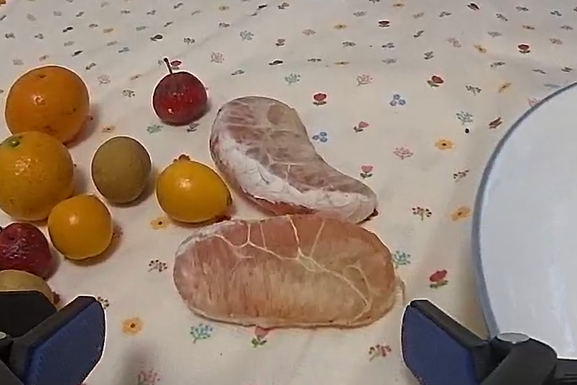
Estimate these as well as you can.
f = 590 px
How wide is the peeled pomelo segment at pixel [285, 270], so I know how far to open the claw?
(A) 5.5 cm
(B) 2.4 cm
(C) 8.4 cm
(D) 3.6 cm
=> D
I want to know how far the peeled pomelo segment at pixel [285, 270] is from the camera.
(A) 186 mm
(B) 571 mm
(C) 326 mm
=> A
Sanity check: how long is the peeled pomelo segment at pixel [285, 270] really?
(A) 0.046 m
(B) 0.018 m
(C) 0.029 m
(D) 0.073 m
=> D
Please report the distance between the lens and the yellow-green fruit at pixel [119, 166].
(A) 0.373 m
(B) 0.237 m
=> B
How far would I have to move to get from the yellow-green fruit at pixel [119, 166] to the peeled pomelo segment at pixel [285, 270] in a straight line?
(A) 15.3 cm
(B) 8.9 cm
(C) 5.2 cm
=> B
